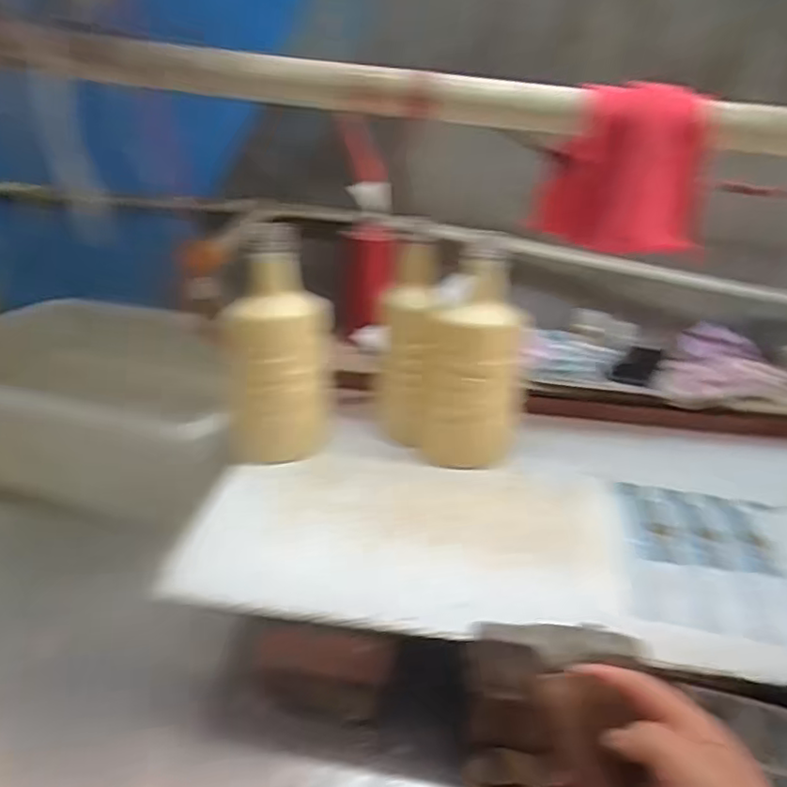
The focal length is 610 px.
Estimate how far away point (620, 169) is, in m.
0.537
